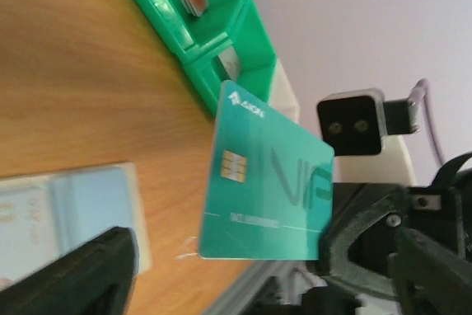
gap fingertips the teal credit card:
24 mm.
